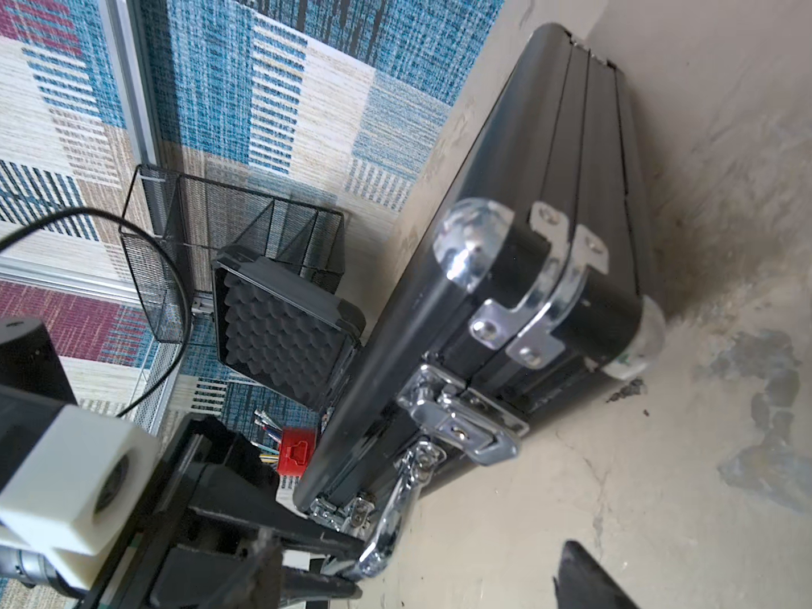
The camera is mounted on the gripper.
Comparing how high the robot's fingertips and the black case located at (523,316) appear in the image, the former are lower.
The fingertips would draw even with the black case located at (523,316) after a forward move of 1.3 inches.
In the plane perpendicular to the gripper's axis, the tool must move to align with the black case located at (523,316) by 1.1 inches to the right and 1.8 inches up.
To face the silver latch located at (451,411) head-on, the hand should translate 0.4 inches to the right and 0.2 inches up.
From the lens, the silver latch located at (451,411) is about 5.5 inches away.
